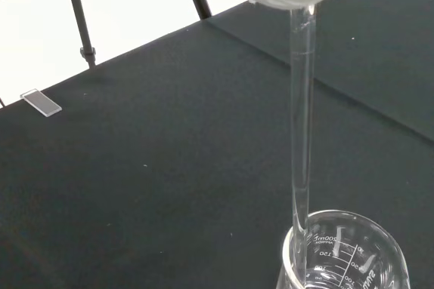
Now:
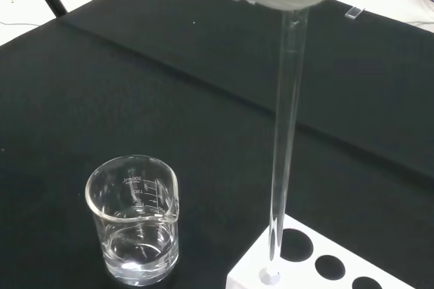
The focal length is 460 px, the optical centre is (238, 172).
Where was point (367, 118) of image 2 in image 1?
out of view
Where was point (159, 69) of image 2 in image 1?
[315, 89]
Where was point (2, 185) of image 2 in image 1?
[143, 209]
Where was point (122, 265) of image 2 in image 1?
out of view
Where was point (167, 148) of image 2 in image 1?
[331, 188]
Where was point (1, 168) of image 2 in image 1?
[142, 188]
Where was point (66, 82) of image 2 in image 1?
[213, 93]
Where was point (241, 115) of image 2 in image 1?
[420, 157]
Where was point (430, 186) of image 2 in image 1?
out of view
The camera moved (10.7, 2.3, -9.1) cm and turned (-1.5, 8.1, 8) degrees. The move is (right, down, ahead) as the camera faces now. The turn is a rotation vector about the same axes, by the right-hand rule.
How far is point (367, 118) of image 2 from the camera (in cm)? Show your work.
Same point in image 1: out of view, so can't triangulate
Depth by eye ≈ 59.1 cm
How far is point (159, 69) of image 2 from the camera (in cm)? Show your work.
Same point in image 1: (315, 89)
Lens distortion: small
With the camera's turn undone = (315, 89) rotated by (1.5, -8.1, -8) degrees = (237, 72)
Shift in x = 237 - 159 = 78 px
Pixels from centre = 237 - 238 = -1 px
Depth = (focal length × move right - pixels from centre × move ahead) / shift = (460 × 10.7 - (-1) × (-9.1)) / 78 = (4922 - 9.1) / 78 = 4912.9 / 78 = 63.0 cm
